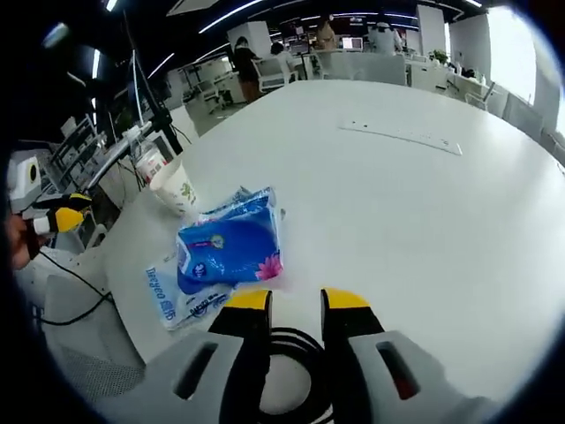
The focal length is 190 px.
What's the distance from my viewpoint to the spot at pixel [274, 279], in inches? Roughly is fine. 8 in
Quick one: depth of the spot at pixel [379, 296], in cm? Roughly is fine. 15 cm
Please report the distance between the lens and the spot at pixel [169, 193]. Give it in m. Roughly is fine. 0.25 m
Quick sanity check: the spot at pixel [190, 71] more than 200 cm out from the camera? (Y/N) Y
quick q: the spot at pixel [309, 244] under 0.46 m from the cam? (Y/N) Y
